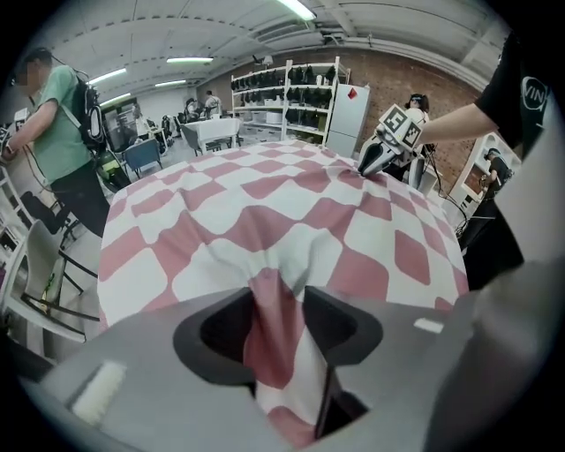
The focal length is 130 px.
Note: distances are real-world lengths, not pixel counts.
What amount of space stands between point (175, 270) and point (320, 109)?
2.979 metres

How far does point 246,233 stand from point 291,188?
4.85 inches

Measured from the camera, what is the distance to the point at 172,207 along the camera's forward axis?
18.0 cm

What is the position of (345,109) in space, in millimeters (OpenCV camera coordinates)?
(1152, -1921, 1709)

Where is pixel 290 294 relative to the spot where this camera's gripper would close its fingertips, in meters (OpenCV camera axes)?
(0.004, 0.021, 0.015)

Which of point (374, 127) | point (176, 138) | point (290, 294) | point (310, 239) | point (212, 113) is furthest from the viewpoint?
point (176, 138)

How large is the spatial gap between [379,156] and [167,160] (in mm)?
4231

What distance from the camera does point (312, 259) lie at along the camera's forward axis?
0.137m

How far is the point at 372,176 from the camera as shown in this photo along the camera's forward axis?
13.09 inches

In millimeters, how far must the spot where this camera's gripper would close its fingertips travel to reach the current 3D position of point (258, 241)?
60

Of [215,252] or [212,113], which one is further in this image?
[212,113]

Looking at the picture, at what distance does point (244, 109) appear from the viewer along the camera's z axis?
3.063 m

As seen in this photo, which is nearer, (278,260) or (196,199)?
(278,260)

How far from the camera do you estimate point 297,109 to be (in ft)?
7.317

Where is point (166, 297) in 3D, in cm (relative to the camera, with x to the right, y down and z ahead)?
(-10.6, 7.3, 9.3)

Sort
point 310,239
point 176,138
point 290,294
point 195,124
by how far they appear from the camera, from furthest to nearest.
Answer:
point 176,138 > point 195,124 > point 310,239 > point 290,294

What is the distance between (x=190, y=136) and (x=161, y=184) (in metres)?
1.996

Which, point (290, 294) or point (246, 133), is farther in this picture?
point (246, 133)

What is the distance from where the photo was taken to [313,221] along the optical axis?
7.08 inches

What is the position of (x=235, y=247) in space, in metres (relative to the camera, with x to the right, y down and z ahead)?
(-0.048, 0.030, 0.143)

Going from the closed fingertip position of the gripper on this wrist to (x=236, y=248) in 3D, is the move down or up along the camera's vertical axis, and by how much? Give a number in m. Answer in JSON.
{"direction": "up", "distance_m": 0.023}

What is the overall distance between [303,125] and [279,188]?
3029mm

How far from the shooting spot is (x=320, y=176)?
284 millimetres

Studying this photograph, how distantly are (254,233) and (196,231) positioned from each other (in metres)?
0.076

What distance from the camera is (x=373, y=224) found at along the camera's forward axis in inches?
7.24

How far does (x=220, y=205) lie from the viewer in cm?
18.9

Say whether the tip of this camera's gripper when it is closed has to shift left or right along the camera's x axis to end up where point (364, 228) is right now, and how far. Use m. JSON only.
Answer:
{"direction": "right", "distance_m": 0.120}
